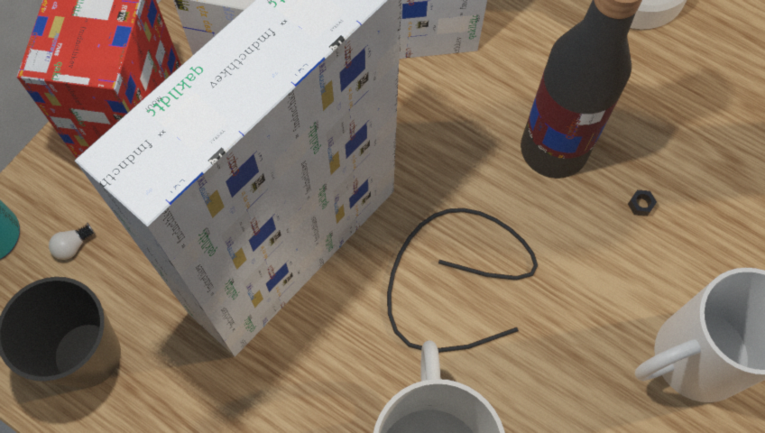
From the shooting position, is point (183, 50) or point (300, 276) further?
point (183, 50)

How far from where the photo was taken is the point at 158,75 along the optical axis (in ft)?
2.250

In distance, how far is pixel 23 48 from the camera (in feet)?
3.697

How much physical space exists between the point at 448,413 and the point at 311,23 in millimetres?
337

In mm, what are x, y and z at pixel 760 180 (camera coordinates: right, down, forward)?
(326, -31, 754)

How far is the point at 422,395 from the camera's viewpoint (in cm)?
61.6

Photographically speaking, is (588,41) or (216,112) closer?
(216,112)

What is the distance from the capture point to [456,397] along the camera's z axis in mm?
612

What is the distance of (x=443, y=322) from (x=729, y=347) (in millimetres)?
227

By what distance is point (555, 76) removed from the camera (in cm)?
63.1

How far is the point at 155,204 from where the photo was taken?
0.433m

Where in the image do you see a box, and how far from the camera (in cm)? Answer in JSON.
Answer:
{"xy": [95, 64], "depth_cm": 60.6}

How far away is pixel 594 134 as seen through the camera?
686mm

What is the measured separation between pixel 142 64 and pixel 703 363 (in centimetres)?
45.8

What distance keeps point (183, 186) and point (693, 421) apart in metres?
0.451

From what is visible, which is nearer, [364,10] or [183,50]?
[364,10]

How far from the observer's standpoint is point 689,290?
2.350 ft

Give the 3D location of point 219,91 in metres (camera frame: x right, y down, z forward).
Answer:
(-0.085, -0.065, 0.457)

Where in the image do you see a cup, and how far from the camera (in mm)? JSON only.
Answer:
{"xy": [59, 334], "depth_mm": 688}
